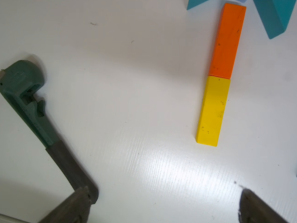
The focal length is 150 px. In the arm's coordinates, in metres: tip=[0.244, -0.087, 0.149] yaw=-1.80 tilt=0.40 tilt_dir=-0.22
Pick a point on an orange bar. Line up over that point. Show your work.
Orange bar: at (227, 41)
Going straight down, the gripper lands at: (164, 138)
Offset right in the image ~ 0.085 m
Offset up in the image ~ 0.128 m
Image right, in the arm's axes = (cos(yaw), sin(yaw)) = (cos(-1.80), sin(-1.80)) = (-0.227, -0.974)
Image up, in the arm's axes = (-sin(yaw), cos(yaw)) = (0.974, -0.227)
Move = offset right * image right + offset up * image up = 0.085 * (-0.227, -0.974) + 0.128 * (0.974, -0.227) = (0.105, -0.112) m
Target = tip + move = (0.244, -0.087) + (0.105, -0.112) = (0.349, -0.199) m
Distance to move = sqrt(0.105**2 + (-0.112)**2) = 0.154 m
Lined up already (within 0.02 m)? 0.154 >= 0.02, so no
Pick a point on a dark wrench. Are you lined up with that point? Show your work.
Dark wrench: at (34, 106)
Going straight down, the gripper lands at: (164, 138)
Offset right in the image ~ -0.185 m
Offset up in the image ~ 0.048 m
Image right, in the arm's axes = (cos(yaw), sin(yaw)) = (cos(-1.80), sin(-1.80)) = (-0.227, -0.974)
Image up, in the arm's axes = (-sin(yaw), cos(yaw)) = (0.974, -0.227)
Move = offset right * image right + offset up * image up = -0.185 * (-0.227, -0.974) + 0.048 * (0.974, -0.227) = (0.089, 0.169) m
Target = tip + move = (0.244, -0.087) + (0.089, 0.169) = (0.333, 0.082) m
Distance to move = sqrt(0.089**2 + 0.169**2) = 0.191 m
Lined up (within 0.02 m)? 0.191 >= 0.02, so no
